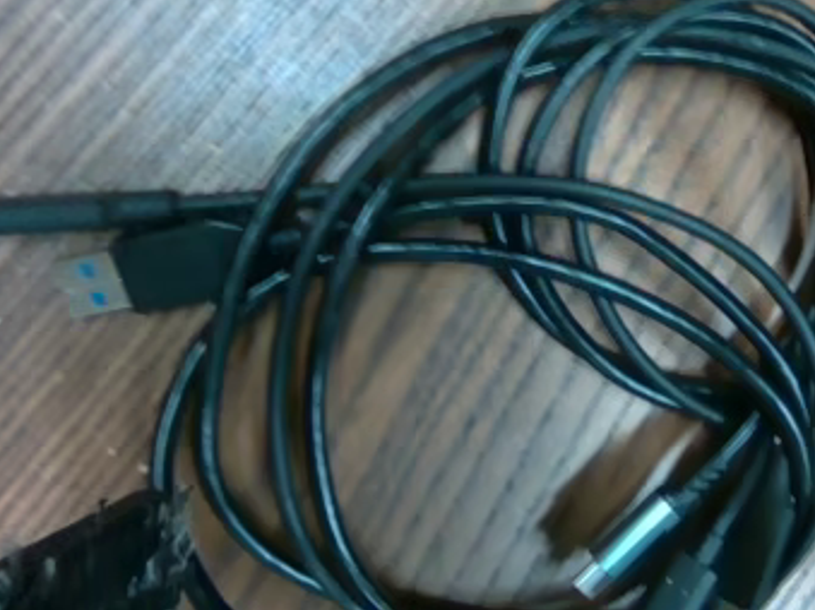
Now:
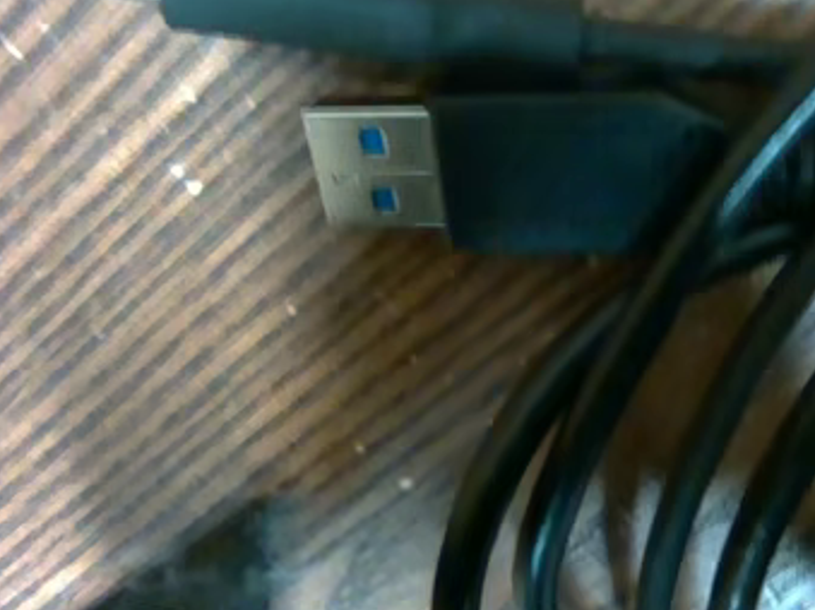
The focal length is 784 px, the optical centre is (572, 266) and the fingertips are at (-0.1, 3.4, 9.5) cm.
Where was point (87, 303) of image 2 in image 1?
out of view
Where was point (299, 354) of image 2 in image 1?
[66, 403]
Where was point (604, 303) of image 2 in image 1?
[215, 323]
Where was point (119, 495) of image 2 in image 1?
out of view
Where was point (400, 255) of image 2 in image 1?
[116, 332]
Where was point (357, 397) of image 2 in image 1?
[104, 421]
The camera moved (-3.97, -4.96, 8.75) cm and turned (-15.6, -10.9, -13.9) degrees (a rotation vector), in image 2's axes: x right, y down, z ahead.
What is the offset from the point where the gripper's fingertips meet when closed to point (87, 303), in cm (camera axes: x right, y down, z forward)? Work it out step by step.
Match in image 1: out of view, so can't triangulate
Depth by eye ≈ 8.6 cm
Right of the camera = (x - centre x) * depth / focal length = (87 - 572) * 8.6 / 784 = -5.3 cm
Down from the camera = (y - centre y) * depth / focal length = (303 - 266) * 8.6 / 784 = 0.4 cm
Offset = (right, down, depth) - fingertips = (-5.3, 0.4, 8.6) - (-0.1, 3.4, 9.5) = (-5.2, -3.0, -0.9) cm
Would the fingertips close on that exact spot? no
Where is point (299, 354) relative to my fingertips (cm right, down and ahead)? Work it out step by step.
Match in image 1: (66, 403)
Lens distortion: small
Without the rotation = (66, 403) rotated by (15.6, 10.9, 13.9) degrees = (261, 89)
Shift in y = 89 - 354 = -265 px
Pixels from centre = 89 - 266 = -177 px
Depth = (focal length * move down - pixels from centre * move ahead) / shift = (784 * (-4.96) - (-177) * 8.75) / (-265) = (-3888.64 - (-1548.75)) / (-265) = -2339.89 / (-265) = 8.8 cm
Right of the camera = (x - centre x) * depth / focal length = (299 - 572) * 8.8 / 784 = -3.1 cm
Down from the camera = (y - centre y) * depth / focal length = (354 - 266) * 8.8 / 784 = 1.0 cm
Offset = (right, down, depth) - fingertips = (-3.1, 1.0, 8.8) - (-0.1, 3.4, 9.5) = (-3.0, -2.4, -0.7) cm
Would the fingertips close on that exact spot? no
